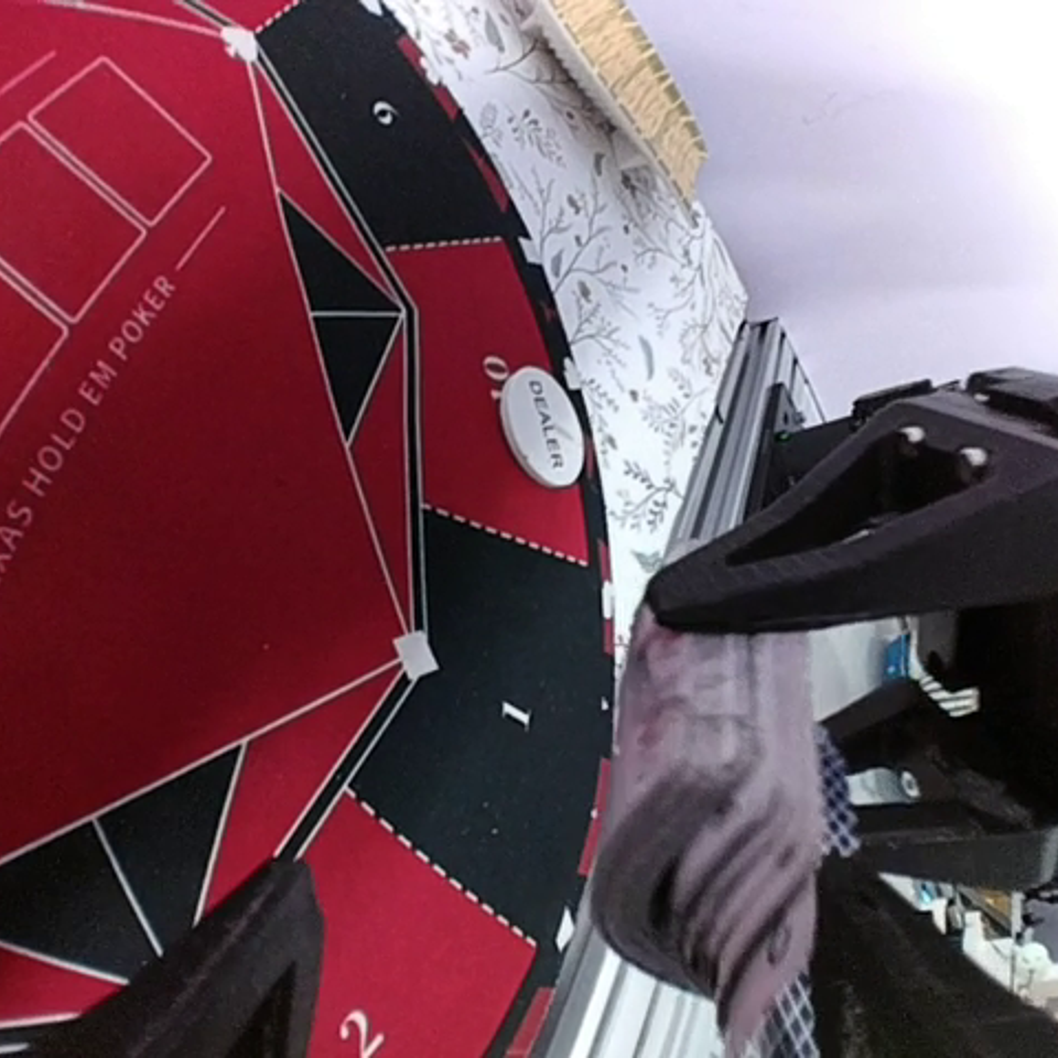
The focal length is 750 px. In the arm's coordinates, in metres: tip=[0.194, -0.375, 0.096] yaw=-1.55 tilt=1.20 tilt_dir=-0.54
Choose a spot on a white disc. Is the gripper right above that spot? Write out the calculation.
White disc: pixel (545, 435)
Where the gripper would land: (563, 899)
Offset right in the picture ≈ 0.101 m, ignoring height (the point only appears left of the landing spot because of the viewpoint)
Offset up in the picture ≈ 0.159 m
Picture right, in the arm's axes = (cos(yaw), sin(yaw)) = (cos(-1.55), sin(-1.55)) = (0.021, -1.000)
Picture up, in the arm's axes = (-sin(yaw), cos(yaw)) = (1.000, 0.021)
Move = offset right × picture right + offset up × picture up = 0.101 × (0.021, -1.000) + 0.159 × (1.000, 0.021) = (0.161, -0.098) m
Target = tip + move = (0.194, -0.375) + (0.161, -0.098) = (0.355, -0.473) m
Length of the move = √(0.161² + (-0.098)²) = 0.188 m
Lined up (within 0.02 m)? 0.188 ≥ 0.02, so no
